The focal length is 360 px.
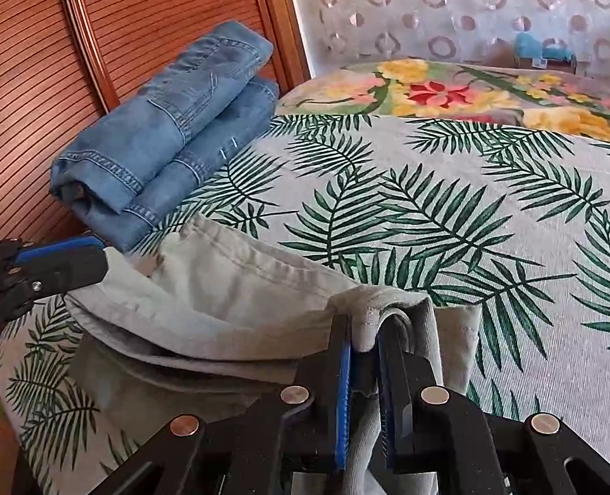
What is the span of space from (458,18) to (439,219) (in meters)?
1.839

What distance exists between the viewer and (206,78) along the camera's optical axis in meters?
0.385

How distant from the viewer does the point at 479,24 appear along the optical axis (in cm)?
146.3

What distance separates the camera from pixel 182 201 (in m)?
0.363

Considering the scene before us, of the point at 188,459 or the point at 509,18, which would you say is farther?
the point at 509,18

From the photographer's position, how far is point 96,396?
20.5 cm

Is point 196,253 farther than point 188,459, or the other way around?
point 196,253

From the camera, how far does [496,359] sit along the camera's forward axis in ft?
0.523

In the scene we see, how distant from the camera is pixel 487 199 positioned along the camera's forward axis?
244 millimetres

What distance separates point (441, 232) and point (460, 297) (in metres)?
0.057

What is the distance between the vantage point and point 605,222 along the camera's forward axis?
19.1 centimetres

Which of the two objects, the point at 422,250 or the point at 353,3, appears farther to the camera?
the point at 353,3

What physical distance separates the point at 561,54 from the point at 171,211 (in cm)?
185.2

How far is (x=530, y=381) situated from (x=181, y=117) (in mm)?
381

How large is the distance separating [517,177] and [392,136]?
13.7 cm

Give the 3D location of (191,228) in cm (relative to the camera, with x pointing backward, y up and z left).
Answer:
(-28.1, 1.4, 9.0)

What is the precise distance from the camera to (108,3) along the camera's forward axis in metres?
0.662

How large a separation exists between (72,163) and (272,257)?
0.265 m

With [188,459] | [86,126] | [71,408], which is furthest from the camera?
[86,126]

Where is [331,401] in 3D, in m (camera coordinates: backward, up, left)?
(-0.081, -0.036, -0.005)

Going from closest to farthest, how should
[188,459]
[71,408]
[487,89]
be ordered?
1. [188,459]
2. [71,408]
3. [487,89]

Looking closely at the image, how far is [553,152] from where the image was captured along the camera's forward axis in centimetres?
26.1

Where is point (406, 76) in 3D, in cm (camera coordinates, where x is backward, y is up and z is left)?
(-114.7, 59.6, -33.6)
